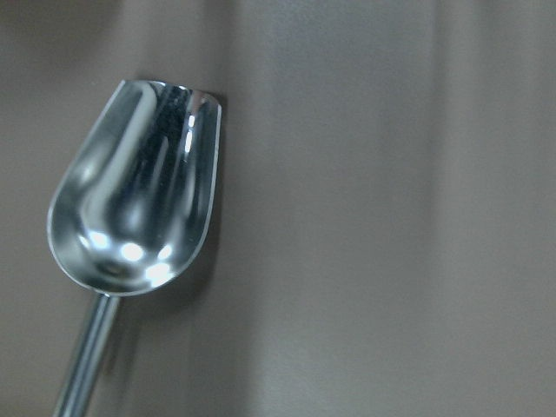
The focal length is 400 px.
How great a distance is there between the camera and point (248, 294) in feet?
0.917

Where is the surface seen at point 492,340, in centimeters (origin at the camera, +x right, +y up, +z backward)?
(14.3, -9.0, -26.9)

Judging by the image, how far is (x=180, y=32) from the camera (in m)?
0.286

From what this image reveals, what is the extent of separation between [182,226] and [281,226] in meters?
0.068

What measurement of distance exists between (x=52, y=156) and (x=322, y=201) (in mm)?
197

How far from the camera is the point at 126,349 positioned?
28.4 centimetres

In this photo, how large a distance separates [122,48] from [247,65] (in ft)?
0.299

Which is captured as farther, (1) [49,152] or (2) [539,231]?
(1) [49,152]

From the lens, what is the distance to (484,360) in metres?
0.269

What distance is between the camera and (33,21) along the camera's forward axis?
0.293 m

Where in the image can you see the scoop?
(135, 188)

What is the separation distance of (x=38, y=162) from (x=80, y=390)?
16.2 centimetres

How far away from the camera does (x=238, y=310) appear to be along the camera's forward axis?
28.0 centimetres

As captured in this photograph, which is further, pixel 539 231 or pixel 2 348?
pixel 2 348

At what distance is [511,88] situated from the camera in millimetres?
271

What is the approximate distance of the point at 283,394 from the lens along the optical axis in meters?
0.276

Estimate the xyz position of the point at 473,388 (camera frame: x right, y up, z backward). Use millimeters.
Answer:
(131, -122, -269)
